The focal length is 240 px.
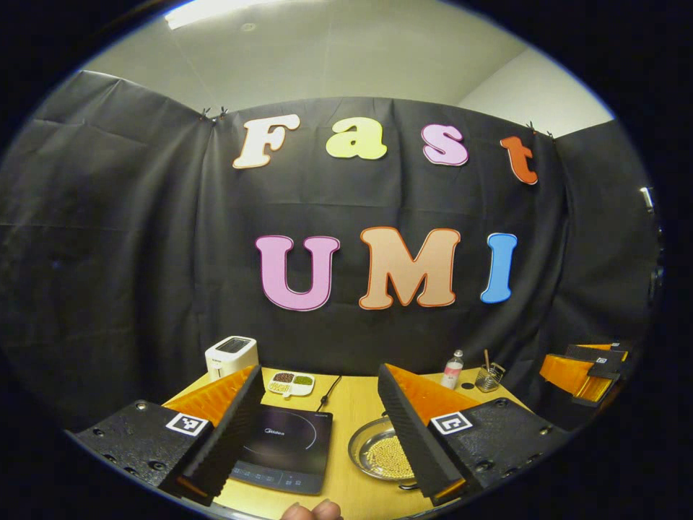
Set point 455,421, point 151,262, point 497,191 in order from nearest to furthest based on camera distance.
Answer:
point 455,421
point 151,262
point 497,191

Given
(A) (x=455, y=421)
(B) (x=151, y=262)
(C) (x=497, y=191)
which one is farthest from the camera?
(C) (x=497, y=191)

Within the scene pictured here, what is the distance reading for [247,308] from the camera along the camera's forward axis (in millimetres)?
776

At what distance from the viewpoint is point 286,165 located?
76.0 cm

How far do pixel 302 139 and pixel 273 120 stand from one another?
20.7 cm

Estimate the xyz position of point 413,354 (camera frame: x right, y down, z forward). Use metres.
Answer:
(0.258, 0.396, 0.771)

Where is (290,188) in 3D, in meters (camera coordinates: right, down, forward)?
(-0.190, -0.287, 0.756)

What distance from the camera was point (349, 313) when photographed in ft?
2.483

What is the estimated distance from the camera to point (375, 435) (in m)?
0.384

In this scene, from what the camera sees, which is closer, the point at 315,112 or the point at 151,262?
the point at 151,262

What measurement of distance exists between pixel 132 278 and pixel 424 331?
3.424 feet

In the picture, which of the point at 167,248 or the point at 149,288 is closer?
the point at 149,288

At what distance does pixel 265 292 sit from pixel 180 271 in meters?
0.368

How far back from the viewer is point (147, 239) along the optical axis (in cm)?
58.4

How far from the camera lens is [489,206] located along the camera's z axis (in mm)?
710

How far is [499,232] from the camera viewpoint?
71.5 centimetres

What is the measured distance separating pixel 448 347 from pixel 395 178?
71.9cm

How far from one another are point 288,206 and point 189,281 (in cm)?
52.5

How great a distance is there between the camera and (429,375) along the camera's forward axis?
771 millimetres

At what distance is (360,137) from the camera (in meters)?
0.735

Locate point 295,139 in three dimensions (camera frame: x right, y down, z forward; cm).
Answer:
(-18.1, -53.1, 76.2)

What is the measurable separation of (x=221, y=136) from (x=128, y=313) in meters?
0.937

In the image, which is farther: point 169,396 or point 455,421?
point 169,396
